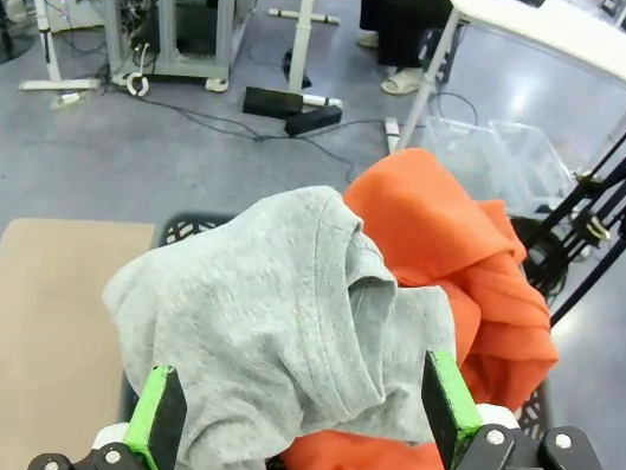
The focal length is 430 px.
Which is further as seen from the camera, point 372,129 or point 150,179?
point 372,129

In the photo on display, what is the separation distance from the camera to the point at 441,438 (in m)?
0.110

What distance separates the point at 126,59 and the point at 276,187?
103.6 cm

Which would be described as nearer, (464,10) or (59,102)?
(464,10)

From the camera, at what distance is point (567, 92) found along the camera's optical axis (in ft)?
9.165

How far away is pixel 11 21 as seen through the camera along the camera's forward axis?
7.440 feet

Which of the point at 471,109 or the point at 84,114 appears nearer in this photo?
the point at 84,114

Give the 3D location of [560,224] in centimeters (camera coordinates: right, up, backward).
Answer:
(119.3, 6.5, -184.8)

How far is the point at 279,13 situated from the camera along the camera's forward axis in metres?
2.593

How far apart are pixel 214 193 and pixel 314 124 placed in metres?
0.585

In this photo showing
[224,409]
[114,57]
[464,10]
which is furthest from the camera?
[114,57]

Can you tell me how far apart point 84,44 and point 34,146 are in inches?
35.12

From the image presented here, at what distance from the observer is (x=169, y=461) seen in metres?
0.111

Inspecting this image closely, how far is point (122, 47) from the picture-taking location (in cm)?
181.4

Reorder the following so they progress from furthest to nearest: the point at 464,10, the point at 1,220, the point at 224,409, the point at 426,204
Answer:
the point at 1,220 > the point at 464,10 > the point at 426,204 > the point at 224,409

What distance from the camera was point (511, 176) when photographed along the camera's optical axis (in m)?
1.790

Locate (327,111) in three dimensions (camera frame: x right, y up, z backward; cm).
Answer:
(6.4, 57.1, -194.5)

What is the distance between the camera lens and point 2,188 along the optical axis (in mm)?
1500

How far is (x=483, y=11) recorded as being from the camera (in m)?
1.078

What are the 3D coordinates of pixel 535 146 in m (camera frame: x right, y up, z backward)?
(1.170, 0.482, -2.039)

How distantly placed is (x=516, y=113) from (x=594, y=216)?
1761 millimetres

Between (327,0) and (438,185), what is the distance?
318.3 cm

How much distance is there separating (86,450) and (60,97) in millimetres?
2077
